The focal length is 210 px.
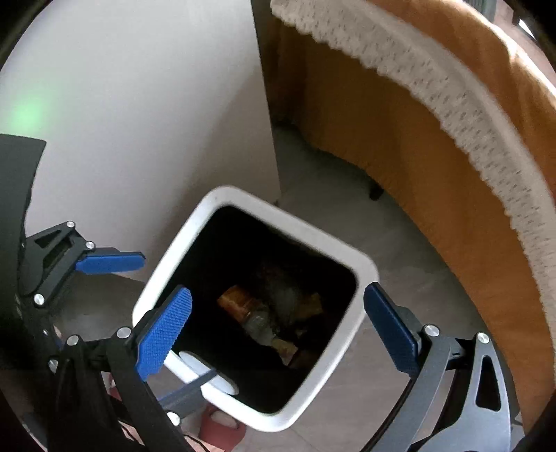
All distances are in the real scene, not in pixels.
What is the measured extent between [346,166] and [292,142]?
0.598ft

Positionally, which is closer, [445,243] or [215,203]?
[215,203]

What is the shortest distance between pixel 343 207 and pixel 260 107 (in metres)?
0.37

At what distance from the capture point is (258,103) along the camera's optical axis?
8.22 inches

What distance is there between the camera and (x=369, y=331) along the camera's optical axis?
40.7cm

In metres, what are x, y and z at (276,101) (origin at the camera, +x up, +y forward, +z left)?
(0.296, 0.438, 0.004)

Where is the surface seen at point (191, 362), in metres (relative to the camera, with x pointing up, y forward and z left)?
(-0.146, 0.186, 0.093)

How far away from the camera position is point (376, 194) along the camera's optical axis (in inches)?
19.79

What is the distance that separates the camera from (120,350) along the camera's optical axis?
50 mm

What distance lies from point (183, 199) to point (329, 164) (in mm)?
446

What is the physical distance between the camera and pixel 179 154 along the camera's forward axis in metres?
0.19

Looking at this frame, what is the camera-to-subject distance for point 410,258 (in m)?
0.46

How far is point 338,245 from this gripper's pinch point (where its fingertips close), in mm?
98

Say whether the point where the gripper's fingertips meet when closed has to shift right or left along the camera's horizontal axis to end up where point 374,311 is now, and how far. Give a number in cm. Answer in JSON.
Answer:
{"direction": "right", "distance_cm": 4.7}

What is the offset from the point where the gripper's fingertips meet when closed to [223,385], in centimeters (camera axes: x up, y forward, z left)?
(-12.8, 4.5, 5.8)

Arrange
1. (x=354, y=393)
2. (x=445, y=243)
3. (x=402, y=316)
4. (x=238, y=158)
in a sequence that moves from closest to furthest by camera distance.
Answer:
(x=402, y=316) → (x=238, y=158) → (x=445, y=243) → (x=354, y=393)

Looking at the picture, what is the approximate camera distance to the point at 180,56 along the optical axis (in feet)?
0.37

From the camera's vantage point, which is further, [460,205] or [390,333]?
[460,205]

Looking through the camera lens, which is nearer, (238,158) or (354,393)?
(238,158)

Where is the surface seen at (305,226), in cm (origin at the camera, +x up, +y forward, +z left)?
(0.2, 21.6, -2.8)

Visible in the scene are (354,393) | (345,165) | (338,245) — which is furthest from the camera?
(345,165)

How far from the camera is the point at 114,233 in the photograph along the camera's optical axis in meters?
0.20

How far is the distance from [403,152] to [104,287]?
84.0 cm

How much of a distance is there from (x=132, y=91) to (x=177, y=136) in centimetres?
6.8

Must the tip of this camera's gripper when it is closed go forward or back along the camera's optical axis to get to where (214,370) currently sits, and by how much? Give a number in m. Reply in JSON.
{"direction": "forward", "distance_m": 0.053}

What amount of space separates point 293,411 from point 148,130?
0.948 feet

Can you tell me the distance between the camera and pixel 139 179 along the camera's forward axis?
0.18 meters
